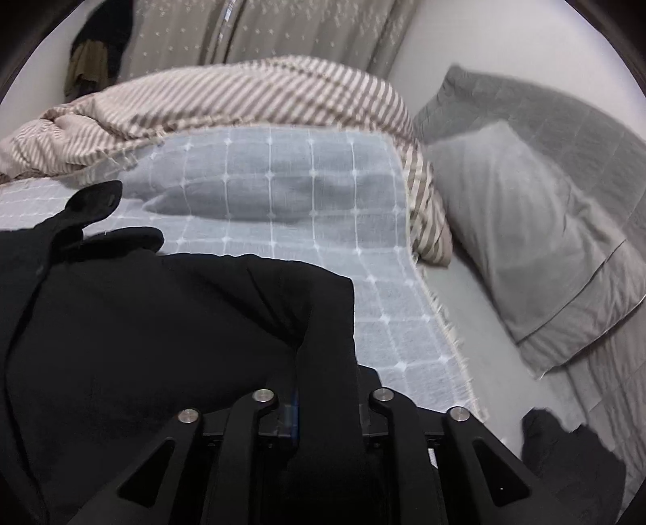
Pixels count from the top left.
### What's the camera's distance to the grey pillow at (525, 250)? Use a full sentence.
The range from the camera to the grey pillow at (525, 250) is 13.9 in.

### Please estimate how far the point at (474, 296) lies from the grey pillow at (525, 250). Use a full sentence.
The grey pillow at (525, 250) lies at a distance from the point at (474, 296) of about 5.5 in.

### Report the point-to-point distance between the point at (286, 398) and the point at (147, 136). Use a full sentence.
distance from the point at (286, 398) to the point at (147, 136) is roughly 18.4 in

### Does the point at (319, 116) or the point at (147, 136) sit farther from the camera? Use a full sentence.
Checking the point at (319, 116) against the point at (147, 136), the farther from the camera turns out to be the point at (319, 116).

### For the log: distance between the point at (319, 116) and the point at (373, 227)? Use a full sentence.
The 3D distance between the point at (319, 116) and the point at (373, 227) comes to 9.6 in.

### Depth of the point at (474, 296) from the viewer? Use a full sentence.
The distance between the lens and the point at (474, 296) is 16.9 in.

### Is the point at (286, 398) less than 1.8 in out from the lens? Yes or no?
no

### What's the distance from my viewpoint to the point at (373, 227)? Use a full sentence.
The point at (373, 227) lies at roughly 16.0 in from the camera.

